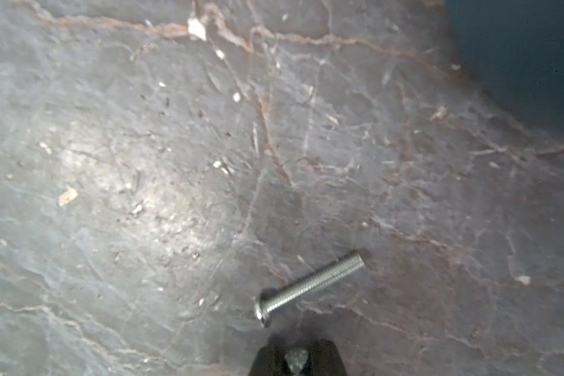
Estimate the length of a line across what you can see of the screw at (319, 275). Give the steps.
Physical size ≈ 3.5 cm
Endpoints: (255, 315), (357, 252)
Size in the image = √((357 − 255)² + (315 − 252)²) = 120 px
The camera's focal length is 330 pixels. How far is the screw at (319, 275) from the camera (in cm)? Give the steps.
Distance = focal length × physical size ÷ size in the image = 330 × 3.5 ÷ 120 = 9.6 cm
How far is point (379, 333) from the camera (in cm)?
10.0
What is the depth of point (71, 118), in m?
0.086
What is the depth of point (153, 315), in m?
0.098
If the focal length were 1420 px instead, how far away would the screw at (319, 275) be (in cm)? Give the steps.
Distance = focal length × physical size ÷ size in the image = 1420 × 3.5 ÷ 120 = 41.4 cm
